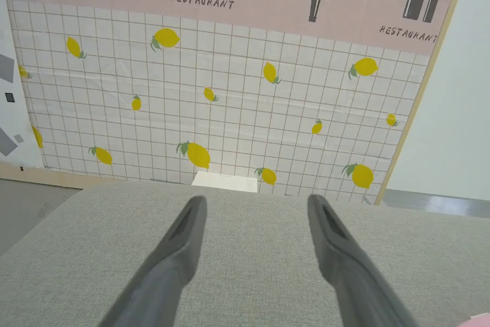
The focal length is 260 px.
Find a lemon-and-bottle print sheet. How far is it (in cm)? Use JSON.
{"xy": [173, 93], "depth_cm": 83.3}
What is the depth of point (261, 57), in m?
0.778
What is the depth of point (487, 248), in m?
0.361
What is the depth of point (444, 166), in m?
1.098
